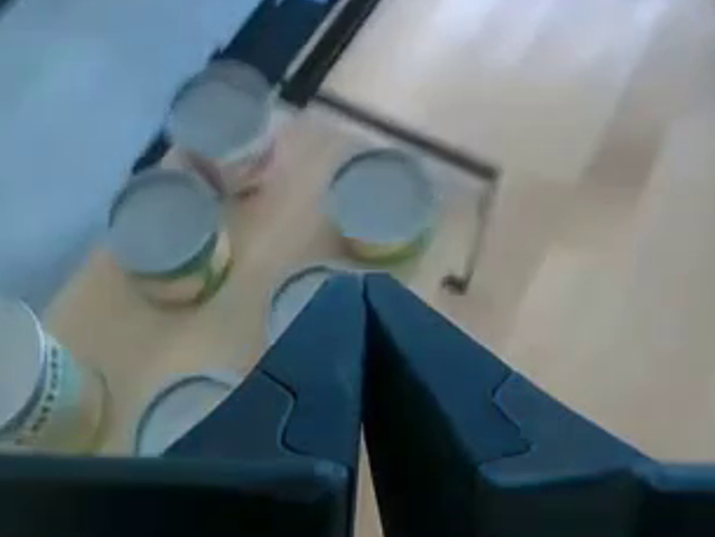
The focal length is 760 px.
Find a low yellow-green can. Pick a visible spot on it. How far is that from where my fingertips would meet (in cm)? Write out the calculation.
Where the fingertips would meet: pixel (353, 307), depth ≈ 11.0 cm
Low yellow-green can: pixel (169, 238), depth ≈ 41.4 cm
Forward = object depth − fingertip depth = 41.4 − 11.0 = 30.4 cm
Right of the fingertips ≈ -7.2 cm
Down from the fingertips ≈ 1.5 cm
Straight-line distance = √(forward² + right² + down²) = √(30.4² + (-7.2)² + 1.5²) = 31.3 cm
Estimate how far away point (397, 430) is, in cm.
8.2
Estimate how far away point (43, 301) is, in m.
1.57
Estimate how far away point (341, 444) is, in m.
0.06
